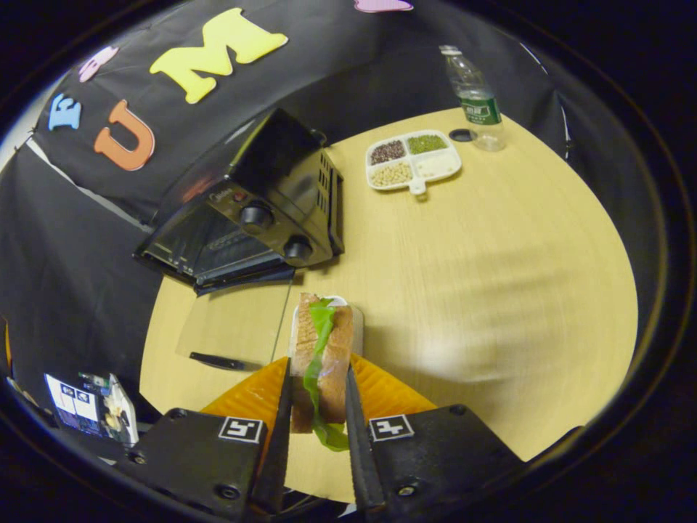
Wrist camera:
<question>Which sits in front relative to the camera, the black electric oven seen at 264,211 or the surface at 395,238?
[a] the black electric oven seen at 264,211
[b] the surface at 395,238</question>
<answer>a</answer>
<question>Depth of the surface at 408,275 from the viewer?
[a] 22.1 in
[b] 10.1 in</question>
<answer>b</answer>
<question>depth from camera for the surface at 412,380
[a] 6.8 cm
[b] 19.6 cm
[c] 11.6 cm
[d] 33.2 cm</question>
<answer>b</answer>
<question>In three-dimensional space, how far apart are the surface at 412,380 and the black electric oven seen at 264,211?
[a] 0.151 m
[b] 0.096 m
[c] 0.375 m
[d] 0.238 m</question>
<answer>d</answer>
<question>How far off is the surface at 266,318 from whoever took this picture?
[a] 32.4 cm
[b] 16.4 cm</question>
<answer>a</answer>
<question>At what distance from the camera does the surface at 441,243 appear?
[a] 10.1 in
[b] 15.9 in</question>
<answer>a</answer>
